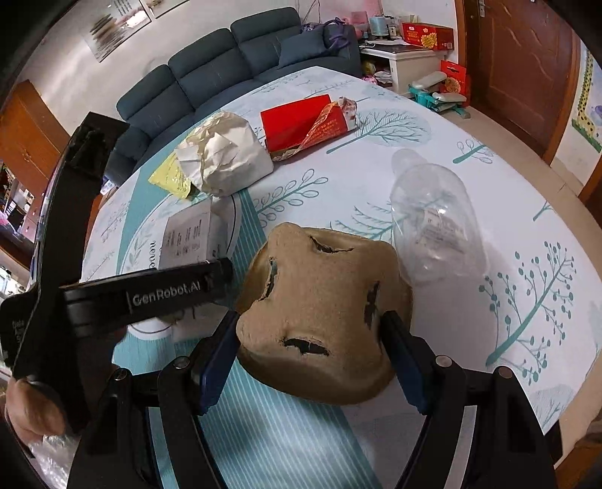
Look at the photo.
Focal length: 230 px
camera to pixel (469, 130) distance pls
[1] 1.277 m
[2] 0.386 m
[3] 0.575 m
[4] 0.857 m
[1]
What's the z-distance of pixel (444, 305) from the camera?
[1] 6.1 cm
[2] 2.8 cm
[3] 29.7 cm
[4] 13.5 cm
[4]
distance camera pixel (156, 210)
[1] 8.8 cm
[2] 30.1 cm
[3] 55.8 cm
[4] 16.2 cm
[2]
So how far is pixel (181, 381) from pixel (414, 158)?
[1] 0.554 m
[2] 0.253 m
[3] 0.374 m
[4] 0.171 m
[2]
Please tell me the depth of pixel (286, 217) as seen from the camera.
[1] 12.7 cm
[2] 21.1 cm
[2]
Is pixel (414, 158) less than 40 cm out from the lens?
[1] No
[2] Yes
[2]
